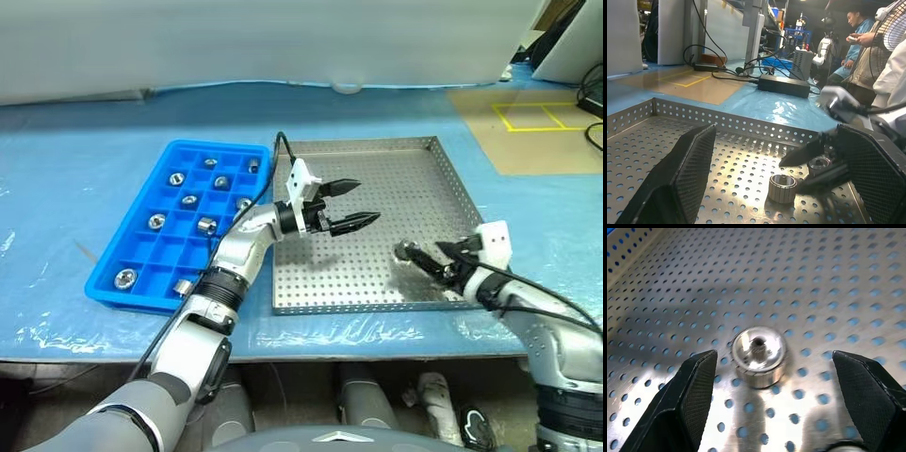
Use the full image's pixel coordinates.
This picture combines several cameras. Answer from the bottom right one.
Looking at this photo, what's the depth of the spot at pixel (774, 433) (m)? Approximately 0.110 m
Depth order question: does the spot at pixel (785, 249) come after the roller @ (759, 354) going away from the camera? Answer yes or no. Yes
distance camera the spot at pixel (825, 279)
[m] Approximately 0.163 m
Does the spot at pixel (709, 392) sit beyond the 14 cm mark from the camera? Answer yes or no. No
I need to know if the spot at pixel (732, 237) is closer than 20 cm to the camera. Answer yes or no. No
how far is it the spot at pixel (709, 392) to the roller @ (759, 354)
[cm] Approximately 3.7 cm
